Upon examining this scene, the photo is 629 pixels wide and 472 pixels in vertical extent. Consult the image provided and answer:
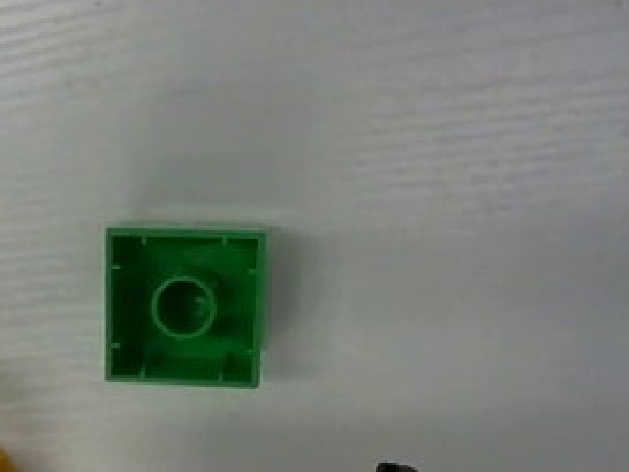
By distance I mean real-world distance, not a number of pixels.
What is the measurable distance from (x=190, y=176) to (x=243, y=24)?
0.108 ft

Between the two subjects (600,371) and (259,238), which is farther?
(600,371)

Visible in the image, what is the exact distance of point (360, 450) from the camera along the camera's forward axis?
0.21 m

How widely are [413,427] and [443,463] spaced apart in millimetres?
11

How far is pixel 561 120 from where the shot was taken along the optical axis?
0.660 ft

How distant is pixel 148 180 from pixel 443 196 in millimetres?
63

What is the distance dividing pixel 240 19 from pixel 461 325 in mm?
80

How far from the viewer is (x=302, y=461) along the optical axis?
0.21 metres

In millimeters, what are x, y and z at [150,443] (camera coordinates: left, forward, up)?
(38, 204, -48)

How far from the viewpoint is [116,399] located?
0.20m

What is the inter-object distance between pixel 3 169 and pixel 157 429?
6.8 centimetres

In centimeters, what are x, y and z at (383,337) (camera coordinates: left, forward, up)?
(-1.5, 20.4, -2.3)

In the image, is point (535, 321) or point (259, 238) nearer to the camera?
point (259, 238)

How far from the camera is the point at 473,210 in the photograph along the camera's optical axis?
0.20m

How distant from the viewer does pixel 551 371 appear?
20.7 centimetres

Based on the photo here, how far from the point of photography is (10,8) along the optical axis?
19.3 cm

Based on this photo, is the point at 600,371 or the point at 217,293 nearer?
the point at 217,293

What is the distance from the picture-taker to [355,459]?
207mm

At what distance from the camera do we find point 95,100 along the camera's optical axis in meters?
0.20

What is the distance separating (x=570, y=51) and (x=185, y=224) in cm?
8.6

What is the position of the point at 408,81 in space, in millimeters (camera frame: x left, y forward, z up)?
(-19, 199, 31)
